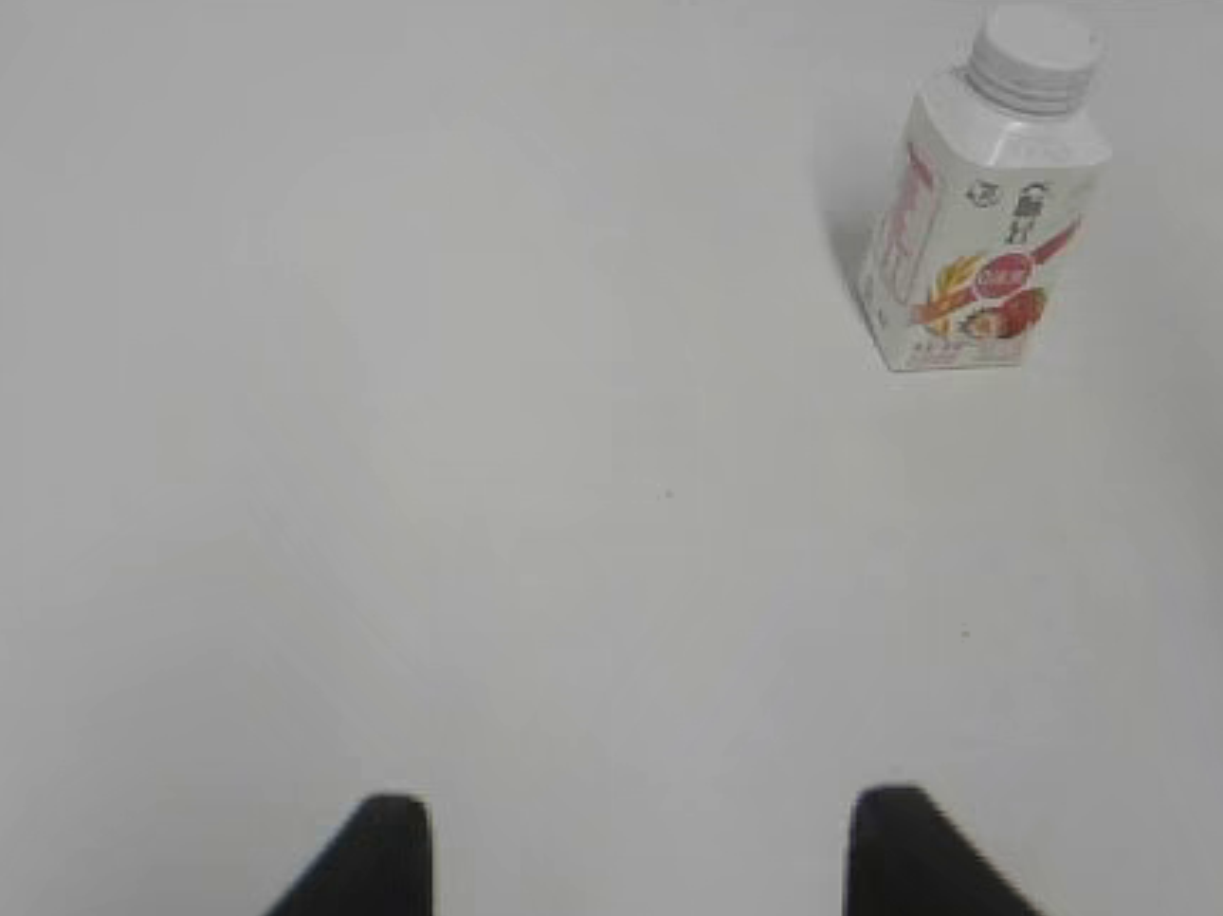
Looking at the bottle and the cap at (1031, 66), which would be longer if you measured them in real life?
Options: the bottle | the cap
the bottle
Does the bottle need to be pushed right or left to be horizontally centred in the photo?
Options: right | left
left
